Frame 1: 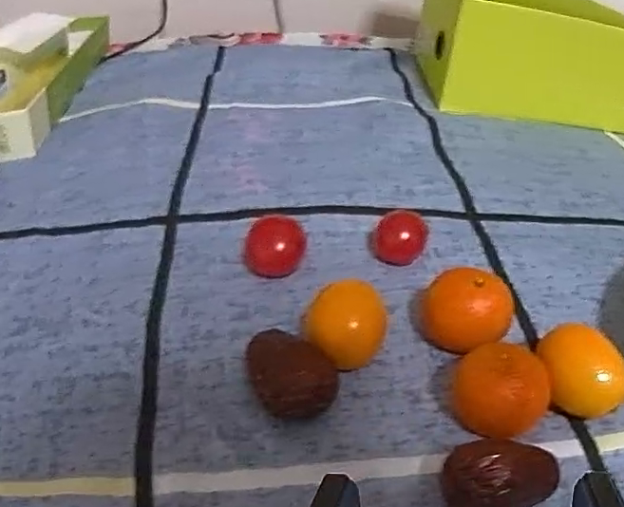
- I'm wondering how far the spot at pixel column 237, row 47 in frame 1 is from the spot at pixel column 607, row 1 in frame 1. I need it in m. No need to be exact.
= 0.35
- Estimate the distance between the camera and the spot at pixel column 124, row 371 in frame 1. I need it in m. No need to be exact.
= 0.22
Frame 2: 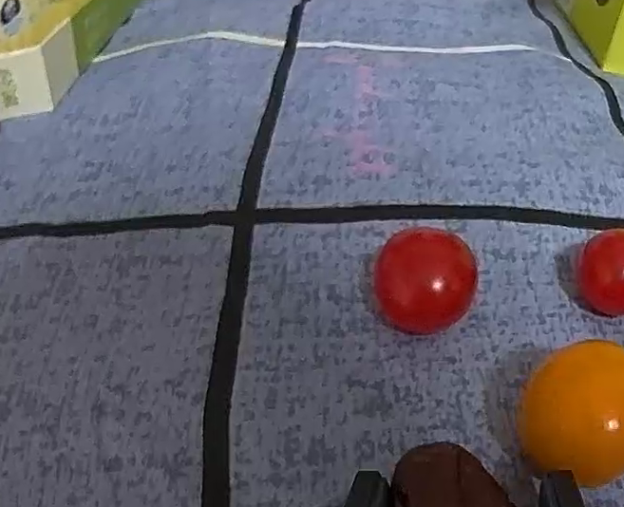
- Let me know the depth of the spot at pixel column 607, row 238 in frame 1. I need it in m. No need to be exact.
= 0.31
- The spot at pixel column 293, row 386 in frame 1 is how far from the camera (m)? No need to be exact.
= 0.20
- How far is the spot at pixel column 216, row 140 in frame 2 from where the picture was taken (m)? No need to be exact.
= 0.23
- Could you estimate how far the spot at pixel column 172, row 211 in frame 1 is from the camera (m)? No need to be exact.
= 0.31
